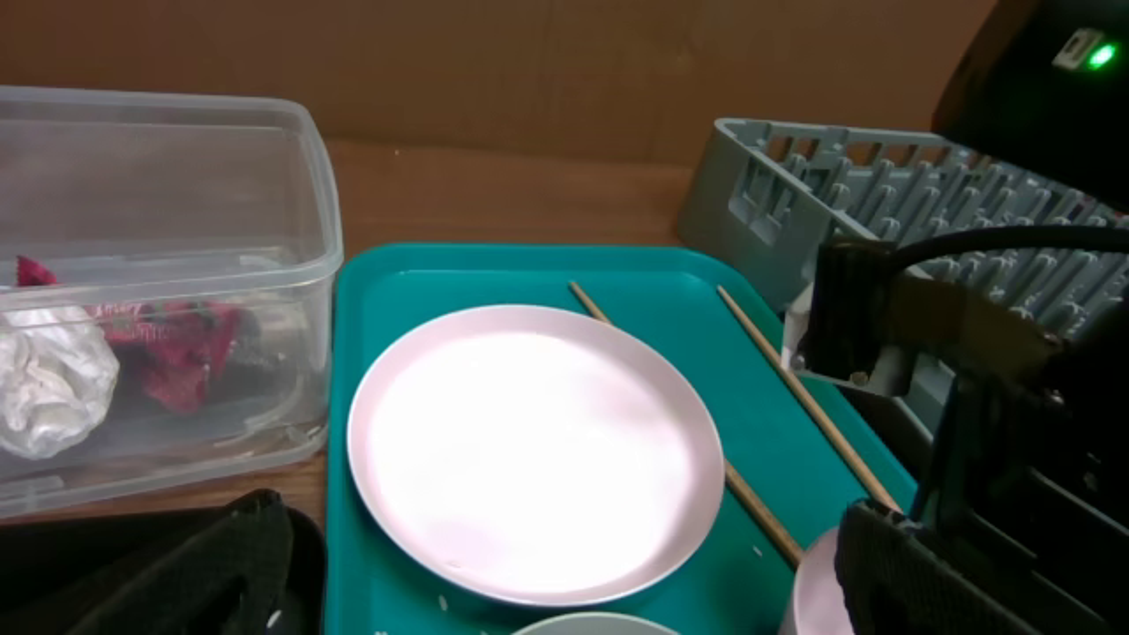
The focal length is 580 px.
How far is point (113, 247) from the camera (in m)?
0.34
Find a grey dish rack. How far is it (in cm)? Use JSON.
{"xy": [754, 214], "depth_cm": 44.3}
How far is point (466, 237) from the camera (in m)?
0.45
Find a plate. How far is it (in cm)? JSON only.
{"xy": [538, 464], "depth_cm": 28.6}
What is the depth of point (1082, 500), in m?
0.13
